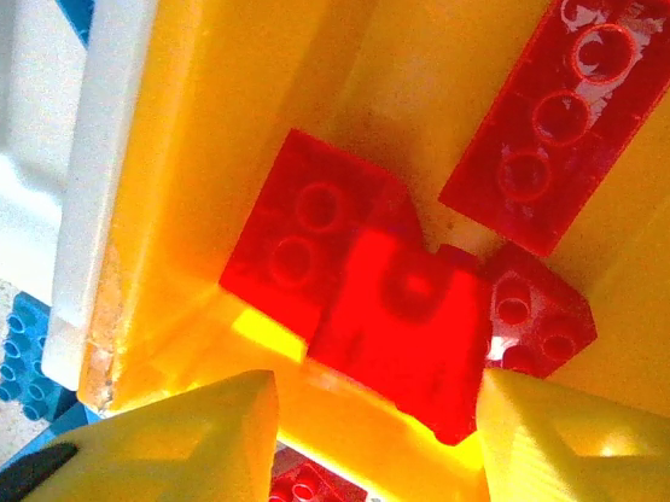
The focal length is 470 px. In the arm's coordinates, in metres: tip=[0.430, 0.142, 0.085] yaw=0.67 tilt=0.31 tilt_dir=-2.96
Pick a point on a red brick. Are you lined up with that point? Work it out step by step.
Red brick: at (398, 327)
Where the gripper would land: (405, 323)
Offset right in the image ~ -0.002 m
Offset up in the image ~ -0.001 m
Image right, in the arm's axes = (cos(yaw), sin(yaw)) = (cos(0.67), sin(0.67)) = (0.784, 0.621)
Image up, in the arm's axes = (-sin(yaw), cos(yaw)) = (-0.621, 0.784)
Move = offset right * image right + offset up * image up = -0.002 * (0.784, 0.621) + (-0.001) * (-0.621, 0.784) = (-0.001, -0.002) m
Goal = tip + move = (0.430, 0.142) + (-0.001, -0.002) = (0.429, 0.140) m
Length of the move = sqrt((-0.001)**2 + (-0.002)**2) = 0.002 m
Lined up (within 0.02 m)? 0.002 < 0.02, so yes
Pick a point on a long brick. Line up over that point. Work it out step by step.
Long brick: at (580, 104)
Where the gripper would land: (405, 323)
Offset right in the image ~ 0.036 m
Offset up in the image ~ 0.053 m
Image right, in the arm's axes = (cos(yaw), sin(yaw)) = (cos(0.67), sin(0.67)) = (0.784, 0.621)
Image up, in the arm's axes = (-sin(yaw), cos(yaw)) = (-0.621, 0.784)
Move = offset right * image right + offset up * image up = 0.036 * (0.784, 0.621) + 0.053 * (-0.621, 0.784) = (-0.005, 0.064) m
Goal = tip + move = (0.430, 0.142) + (-0.005, 0.064) = (0.425, 0.206) m
Length of the move = sqrt((-0.005)**2 + 0.064**2) = 0.064 m
Lined up already (within 0.02 m)? 0.064 >= 0.02, so no
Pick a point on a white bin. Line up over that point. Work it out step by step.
White bin: at (115, 104)
Where the gripper would land: (405, 323)
Offset right in the image ~ -0.042 m
Offset up in the image ~ 0.056 m
Image right, in the arm's axes = (cos(yaw), sin(yaw)) = (cos(0.67), sin(0.67)) = (0.784, 0.621)
Image up, in the arm's axes = (-sin(yaw), cos(yaw)) = (-0.621, 0.784)
Move = offset right * image right + offset up * image up = -0.042 * (0.784, 0.621) + 0.056 * (-0.621, 0.784) = (-0.068, 0.018) m
Goal = tip + move = (0.430, 0.142) + (-0.068, 0.018) = (0.362, 0.160) m
Length of the move = sqrt((-0.068)**2 + 0.018**2) = 0.070 m
Lined up already (within 0.02 m)? 0.070 >= 0.02, so no
